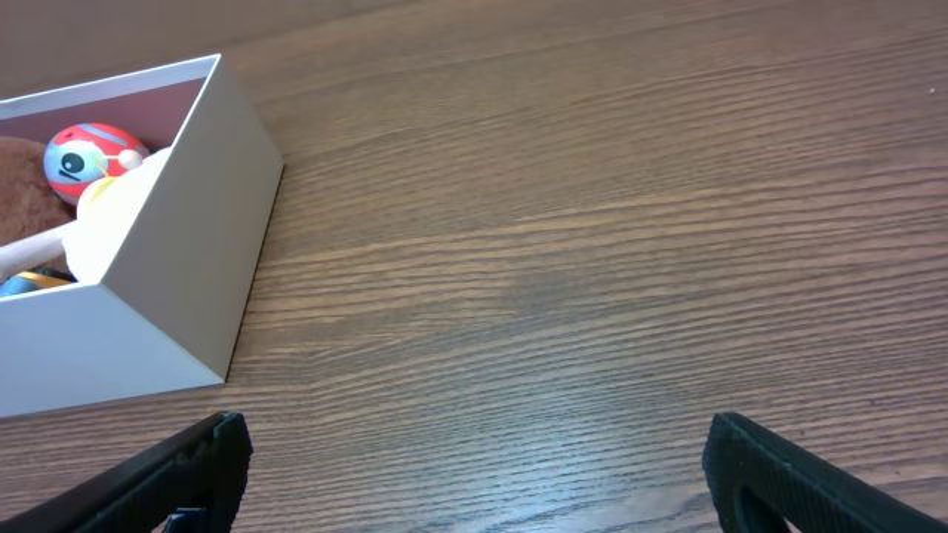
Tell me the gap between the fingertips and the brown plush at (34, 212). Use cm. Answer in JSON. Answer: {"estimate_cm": 33.3}
